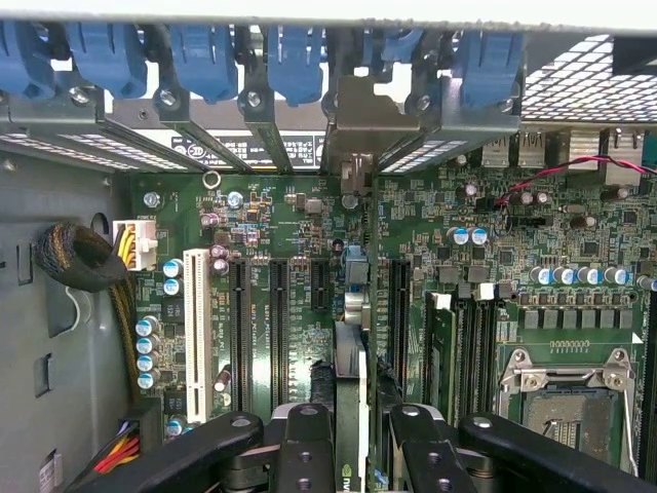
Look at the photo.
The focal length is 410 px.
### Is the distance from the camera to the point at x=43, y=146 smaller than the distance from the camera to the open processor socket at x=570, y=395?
yes

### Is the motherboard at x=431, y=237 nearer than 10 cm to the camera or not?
no

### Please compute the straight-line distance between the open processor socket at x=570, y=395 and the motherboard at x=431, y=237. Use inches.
4.6 in

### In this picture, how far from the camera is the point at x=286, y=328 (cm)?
21.0 cm

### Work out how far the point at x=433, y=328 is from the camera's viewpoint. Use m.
0.204 m

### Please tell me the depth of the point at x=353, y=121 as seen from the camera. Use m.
0.100 m

